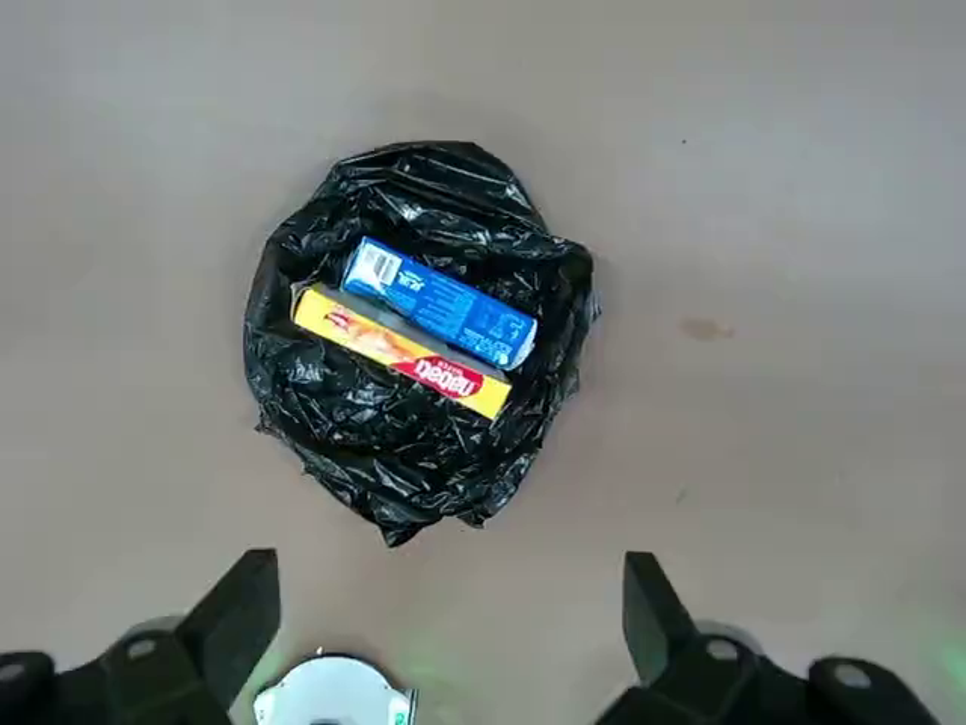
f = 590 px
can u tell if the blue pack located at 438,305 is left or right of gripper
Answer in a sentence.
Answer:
In the photo, the blue pack located at 438,305 is found to the left of the gripper.
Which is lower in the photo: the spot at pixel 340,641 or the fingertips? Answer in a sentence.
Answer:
The spot at pixel 340,641 is lower in the photo.
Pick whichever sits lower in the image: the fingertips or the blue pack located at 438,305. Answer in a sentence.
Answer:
In the image, the fingertips appear lower than the blue pack located at 438,305.
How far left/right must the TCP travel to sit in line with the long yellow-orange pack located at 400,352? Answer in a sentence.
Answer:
Measured sideways from the fingers, the position of the long yellow-orange pack located at 400,352 is 7.1cm to the left.
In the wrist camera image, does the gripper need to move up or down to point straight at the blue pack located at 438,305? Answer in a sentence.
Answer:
Per the wrist feed, pointing the jaws at the blue pack located at 438,305 needs a move up.
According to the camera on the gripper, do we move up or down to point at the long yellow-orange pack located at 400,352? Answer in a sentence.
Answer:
In this camera frame, the fingers aim at the long yellow-orange pack located at 400,352 once they move up.
